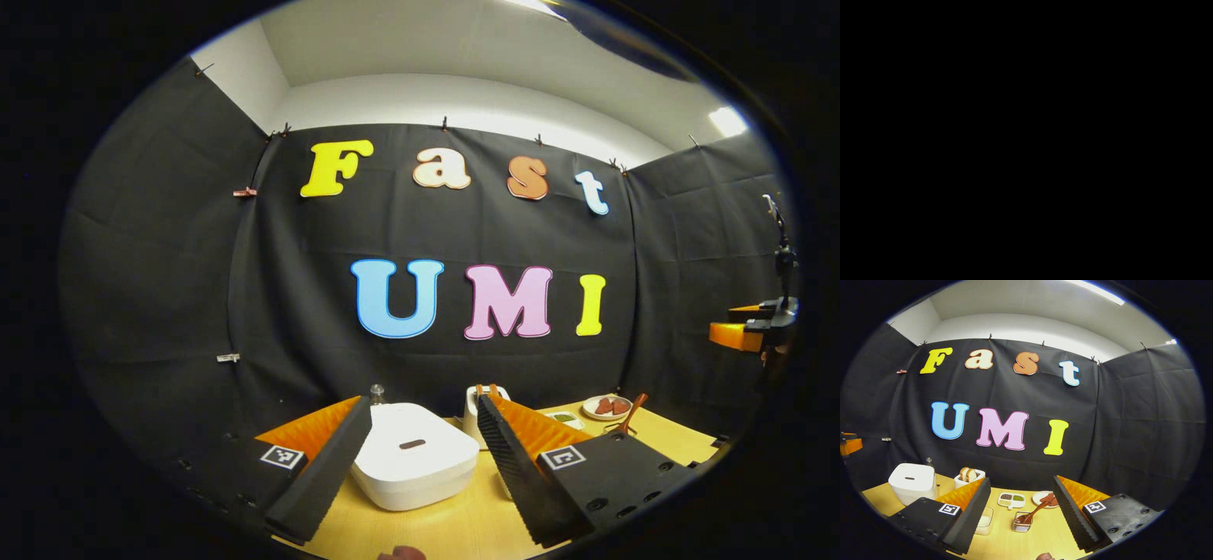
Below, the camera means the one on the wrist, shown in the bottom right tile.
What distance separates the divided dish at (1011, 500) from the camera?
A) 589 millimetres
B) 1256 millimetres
A
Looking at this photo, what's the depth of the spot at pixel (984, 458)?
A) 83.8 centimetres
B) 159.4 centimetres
A
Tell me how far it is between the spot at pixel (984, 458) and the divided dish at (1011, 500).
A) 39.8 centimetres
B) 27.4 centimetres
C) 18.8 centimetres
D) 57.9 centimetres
A
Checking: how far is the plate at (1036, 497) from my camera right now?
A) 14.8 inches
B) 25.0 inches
B
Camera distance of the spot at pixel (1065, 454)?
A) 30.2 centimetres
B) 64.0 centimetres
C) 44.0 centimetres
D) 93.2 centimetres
D
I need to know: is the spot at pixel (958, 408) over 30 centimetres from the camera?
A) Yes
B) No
A
